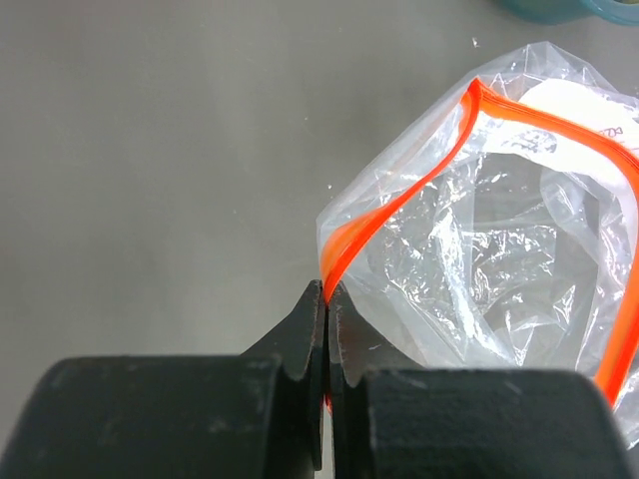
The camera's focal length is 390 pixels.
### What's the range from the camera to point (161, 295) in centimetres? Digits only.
22.7

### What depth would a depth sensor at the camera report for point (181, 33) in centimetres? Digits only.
21.7

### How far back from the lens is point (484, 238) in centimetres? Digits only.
19.5

